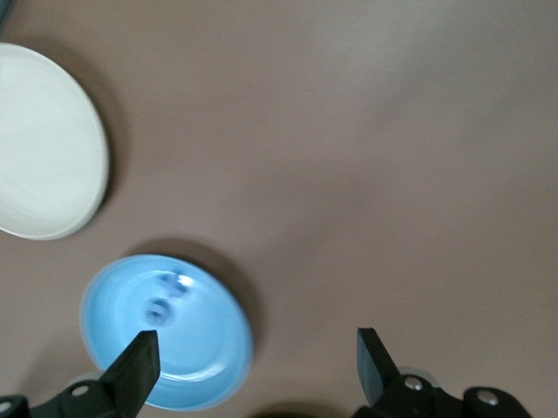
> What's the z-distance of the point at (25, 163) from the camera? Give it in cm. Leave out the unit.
36.5
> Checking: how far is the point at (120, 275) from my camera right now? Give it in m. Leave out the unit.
0.360
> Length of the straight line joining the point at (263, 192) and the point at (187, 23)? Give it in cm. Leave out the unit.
17.1
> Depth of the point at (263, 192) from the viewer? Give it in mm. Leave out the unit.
335
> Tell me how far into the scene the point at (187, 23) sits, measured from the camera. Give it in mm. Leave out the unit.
306
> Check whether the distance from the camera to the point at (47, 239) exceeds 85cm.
no
